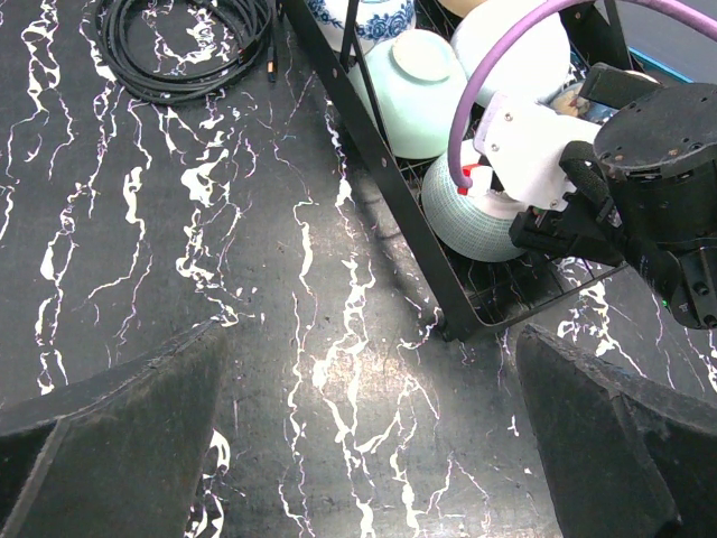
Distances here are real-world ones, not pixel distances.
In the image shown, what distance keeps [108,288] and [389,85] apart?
0.272 m

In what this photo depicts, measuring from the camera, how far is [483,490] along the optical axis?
1.185ft

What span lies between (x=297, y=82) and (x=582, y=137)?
290mm

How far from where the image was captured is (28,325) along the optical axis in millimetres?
363

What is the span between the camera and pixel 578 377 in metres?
0.102

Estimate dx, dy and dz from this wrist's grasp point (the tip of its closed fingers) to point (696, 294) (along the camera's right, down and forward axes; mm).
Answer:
(164, -7, 82)

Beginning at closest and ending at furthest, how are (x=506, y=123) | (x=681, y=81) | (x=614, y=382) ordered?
(x=614, y=382) → (x=506, y=123) → (x=681, y=81)

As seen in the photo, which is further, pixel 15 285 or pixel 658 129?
pixel 15 285

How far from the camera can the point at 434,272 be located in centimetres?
37.2

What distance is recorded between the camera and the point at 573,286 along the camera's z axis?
433 mm

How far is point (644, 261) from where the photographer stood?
9.91 inches

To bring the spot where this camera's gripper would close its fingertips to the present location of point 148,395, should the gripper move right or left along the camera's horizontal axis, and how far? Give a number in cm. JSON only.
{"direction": "left", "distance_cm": 4.7}

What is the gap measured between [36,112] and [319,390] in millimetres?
340

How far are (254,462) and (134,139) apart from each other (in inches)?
11.39

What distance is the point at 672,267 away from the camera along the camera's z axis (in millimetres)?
234

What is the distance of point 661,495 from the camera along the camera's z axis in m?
0.072

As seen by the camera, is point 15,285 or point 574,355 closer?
point 574,355

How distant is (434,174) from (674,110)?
8.14 inches

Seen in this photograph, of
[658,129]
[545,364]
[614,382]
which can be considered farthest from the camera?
[658,129]

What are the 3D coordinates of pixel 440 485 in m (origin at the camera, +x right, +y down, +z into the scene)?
(0.062, 0.163, 0.359)

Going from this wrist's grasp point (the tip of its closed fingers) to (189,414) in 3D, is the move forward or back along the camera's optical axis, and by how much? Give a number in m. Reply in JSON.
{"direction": "back", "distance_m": 0.028}

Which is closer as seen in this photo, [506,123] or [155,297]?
[506,123]

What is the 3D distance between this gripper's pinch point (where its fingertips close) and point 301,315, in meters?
0.248

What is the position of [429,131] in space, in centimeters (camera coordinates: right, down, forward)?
(6.0, -11.5, 40.4)

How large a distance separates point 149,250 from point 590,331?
0.381m

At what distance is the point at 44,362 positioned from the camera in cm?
35.5

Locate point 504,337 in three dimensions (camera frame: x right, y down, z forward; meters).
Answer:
(0.125, 0.059, 0.408)
